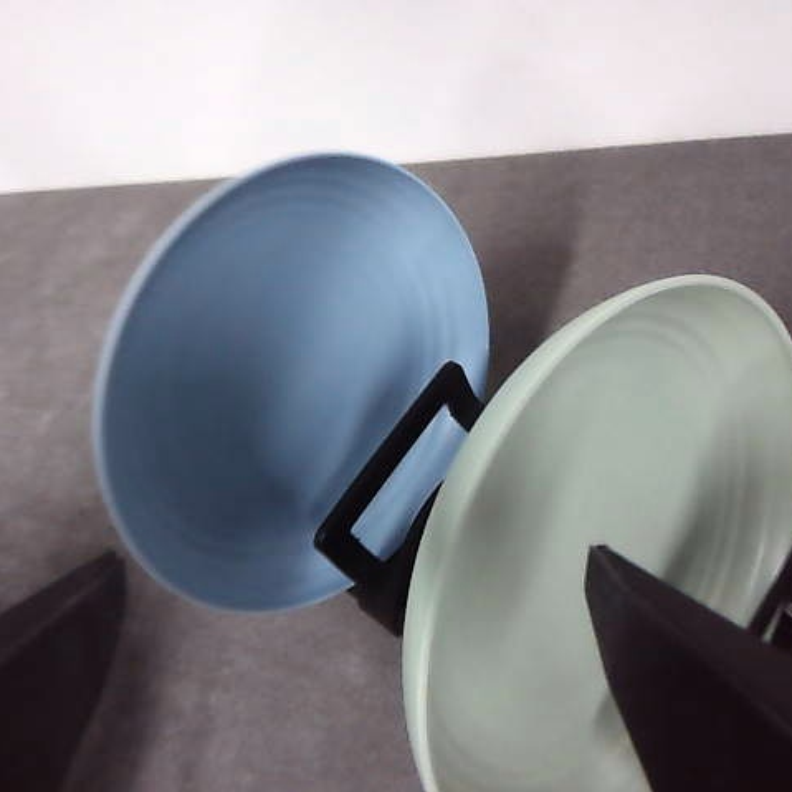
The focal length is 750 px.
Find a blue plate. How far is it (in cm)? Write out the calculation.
Position in the image: (295, 310)
Edge pixels: (145, 567), (415, 177)
Size in the image = √((415 − 145)² + (567 − 177)²) = 474 px
Physical size ≈ 19.5 cm
Depth = focal length × physical size ÷ size in the image = 750 × 19.5 ÷ 474 = 30.9 cm
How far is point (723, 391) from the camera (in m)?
0.27
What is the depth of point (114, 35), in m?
0.52
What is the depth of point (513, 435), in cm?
22.0
